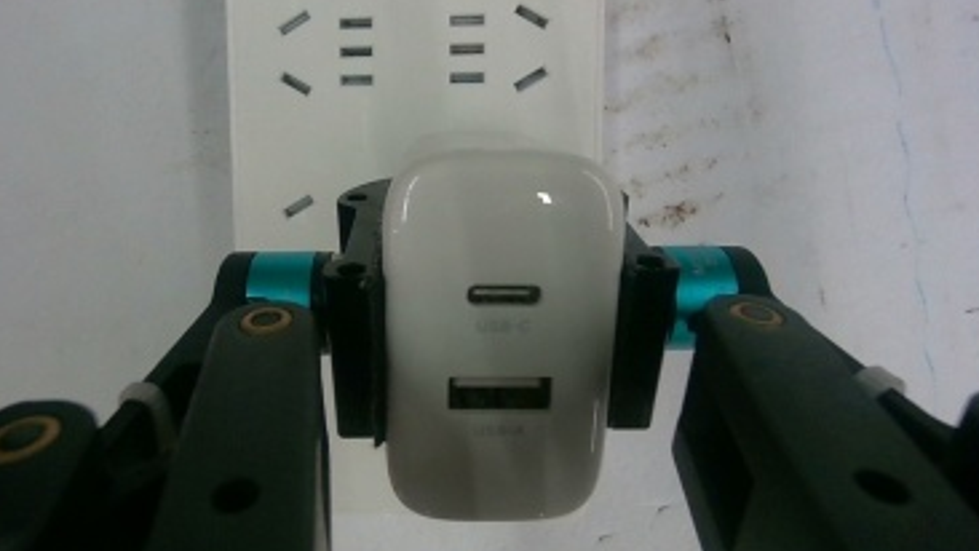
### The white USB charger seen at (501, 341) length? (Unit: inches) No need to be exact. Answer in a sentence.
Based on the photo, the length of the white USB charger seen at (501, 341) is estimated at 2 in.

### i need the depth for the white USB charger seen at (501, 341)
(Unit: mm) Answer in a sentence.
Looking through the camera, the white USB charger seen at (501, 341) is about 83 mm away.

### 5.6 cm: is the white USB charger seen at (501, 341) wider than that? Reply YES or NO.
NO

